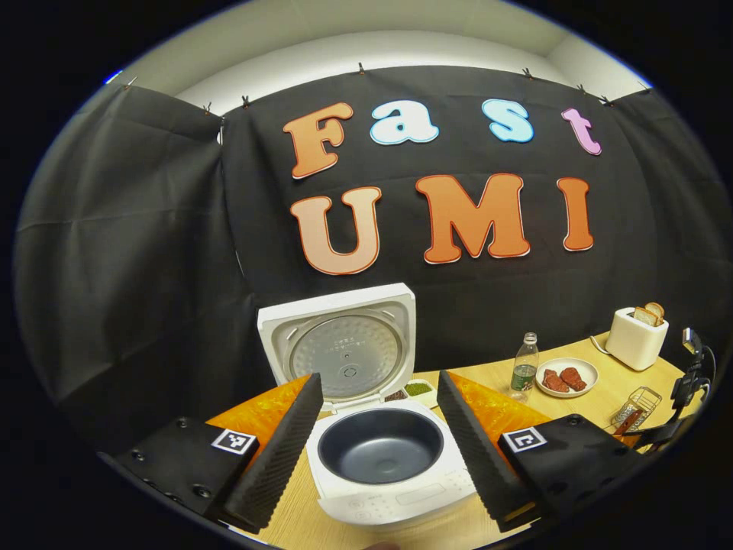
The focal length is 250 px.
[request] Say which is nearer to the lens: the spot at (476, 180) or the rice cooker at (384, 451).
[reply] the rice cooker at (384, 451)
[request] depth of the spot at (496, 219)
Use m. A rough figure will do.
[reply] ~0.67m
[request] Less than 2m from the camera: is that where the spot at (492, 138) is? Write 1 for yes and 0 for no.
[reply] 1
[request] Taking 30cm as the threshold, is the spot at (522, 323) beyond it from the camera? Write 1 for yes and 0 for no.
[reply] 1
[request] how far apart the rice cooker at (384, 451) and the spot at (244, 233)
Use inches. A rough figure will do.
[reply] ~38in
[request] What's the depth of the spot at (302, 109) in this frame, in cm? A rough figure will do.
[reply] ~76cm
